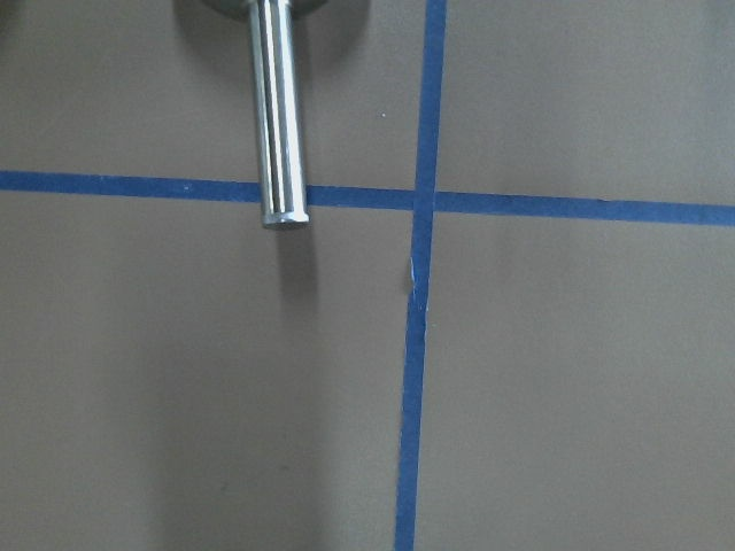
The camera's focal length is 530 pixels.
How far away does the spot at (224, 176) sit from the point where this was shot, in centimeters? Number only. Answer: 26.6
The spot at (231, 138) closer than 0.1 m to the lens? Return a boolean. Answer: False
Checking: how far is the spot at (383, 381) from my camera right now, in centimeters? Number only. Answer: 26.9
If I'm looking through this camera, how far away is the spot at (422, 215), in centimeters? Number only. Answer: 26.6
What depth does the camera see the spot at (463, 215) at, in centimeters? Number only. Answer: 26.6
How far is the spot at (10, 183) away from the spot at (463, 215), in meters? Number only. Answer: 0.228
